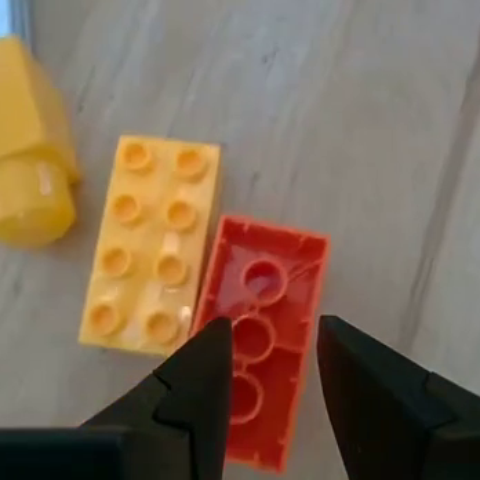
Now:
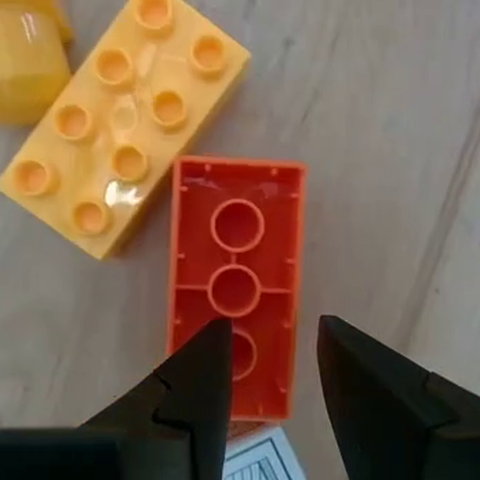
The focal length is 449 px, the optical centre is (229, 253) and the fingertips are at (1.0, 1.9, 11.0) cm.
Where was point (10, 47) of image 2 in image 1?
[25, 187]
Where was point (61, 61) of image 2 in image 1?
[66, 196]
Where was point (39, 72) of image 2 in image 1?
[47, 203]
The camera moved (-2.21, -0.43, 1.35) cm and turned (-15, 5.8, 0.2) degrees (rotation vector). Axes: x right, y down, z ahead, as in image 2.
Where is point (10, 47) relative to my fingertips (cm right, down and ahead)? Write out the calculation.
Same point in image 1: (25, 187)
Lens distortion: small
With the camera's turn undone = (25, 187) rotated by (15, -5.8, -0.2) degrees = (-53, 52)
Disparity in x = -53 - 10 = -63 px
Pixels from centre = -53 - 229 = -282 px
Depth = (focal length · move right - pixels from centre · move ahead) / disparity = (449 · (-2.21) - (-282) · 1.35) / (-63) = (-992.29 - (-380.7)) / (-63) = -611.59 / (-63) = 9.7 cm
Right of the camera = (x - centre x) · depth / focal length = (10 - 229) · 9.7 / 449 = -4.7 cm
Down from the camera = (y - centre y) · depth / focal length = (47 - 253) · 9.7 / 449 = -4.5 cm
From the fingertips = (right, down, depth) - fingertips = (-4.7, -4.5, 9.7) - (1.0, 1.9, 11.0) = (-5.7, -6.4, -1.3) cm
Between the fingers? no
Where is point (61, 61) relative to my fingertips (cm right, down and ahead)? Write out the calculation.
Same point in image 1: (66, 196)
Lens distortion: small
With the camera's turn undone = (66, 196) rotated by (15, -5.8, -0.2) degrees = (-3, 64)
Disparity in x = -3 - 61 = -64 px
Pixels from centre = -3 - 229 = -232 px
Depth = (focal length · move right - pixels from centre · move ahead) / disparity = (449 · (-2.21) - (-232) · 1.35) / (-64) = (-992.29 - (-313.2)) / (-64) = -679.09 / (-64) = 10.6 cm
Right of the camera = (x - centre x) · depth / focal length = (61 - 229) · 10.6 / 449 = -4.0 cm
Down from the camera = (y - centre y) · depth / focal length = (61 - 253) · 10.6 / 449 = -4.5 cm
From the fingertips = (right, down, depth) - fingertips = (-4.0, -4.5, 10.6) - (1.0, 1.9, 11.0) = (-5.0, -6.4, -0.4) cm
Between the fingers? no
